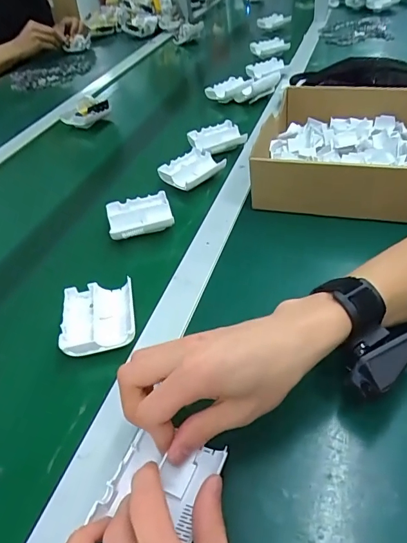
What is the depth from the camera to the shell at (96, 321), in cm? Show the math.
Opposite edges: (95, 282), (95, 354)
Actual size parallel to the image plane ≈ 7.1 cm
Apparent size = 354 - 282 = 72 px
Focal length ≈ 420 px
Depth = focal length * actual size / apparent size = 420 * 7.1 / 72 = 41.4 cm
